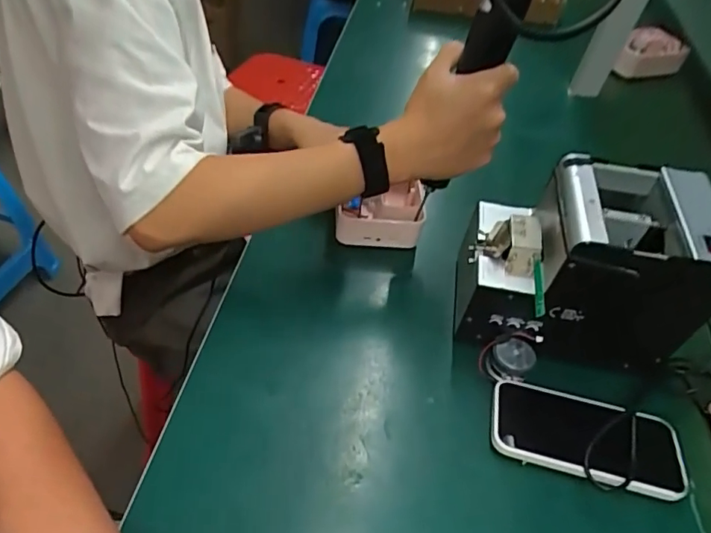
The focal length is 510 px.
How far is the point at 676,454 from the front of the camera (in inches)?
17.96

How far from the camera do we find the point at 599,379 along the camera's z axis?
1.695 ft

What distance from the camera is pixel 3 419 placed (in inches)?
13.33

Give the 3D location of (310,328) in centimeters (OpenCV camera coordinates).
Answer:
(-5.1, 6.8, 55.2)

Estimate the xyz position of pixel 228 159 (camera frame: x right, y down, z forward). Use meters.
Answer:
(-0.116, -0.095, 0.461)

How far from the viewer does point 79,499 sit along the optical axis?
32.7 cm

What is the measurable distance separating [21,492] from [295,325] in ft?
1.003

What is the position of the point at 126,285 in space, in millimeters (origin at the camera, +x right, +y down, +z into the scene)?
(-328, 27, 691)

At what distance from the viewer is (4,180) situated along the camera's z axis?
1.264 m

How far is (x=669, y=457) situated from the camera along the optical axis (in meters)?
0.450

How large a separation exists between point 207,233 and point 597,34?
687mm

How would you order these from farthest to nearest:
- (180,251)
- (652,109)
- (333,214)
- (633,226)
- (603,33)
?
1. (652,109)
2. (603,33)
3. (180,251)
4. (333,214)
5. (633,226)

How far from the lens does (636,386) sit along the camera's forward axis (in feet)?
1.681

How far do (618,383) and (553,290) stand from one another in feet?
0.428

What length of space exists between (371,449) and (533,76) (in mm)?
586

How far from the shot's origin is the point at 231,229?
0.481 metres

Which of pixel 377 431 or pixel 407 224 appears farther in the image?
pixel 407 224

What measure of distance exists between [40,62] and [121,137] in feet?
0.533

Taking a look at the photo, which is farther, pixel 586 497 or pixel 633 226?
pixel 633 226

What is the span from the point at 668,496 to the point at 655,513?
0.018 m

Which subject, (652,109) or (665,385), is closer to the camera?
(665,385)

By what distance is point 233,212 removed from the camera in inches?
18.42

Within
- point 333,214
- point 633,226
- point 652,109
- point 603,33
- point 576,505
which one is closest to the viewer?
point 576,505
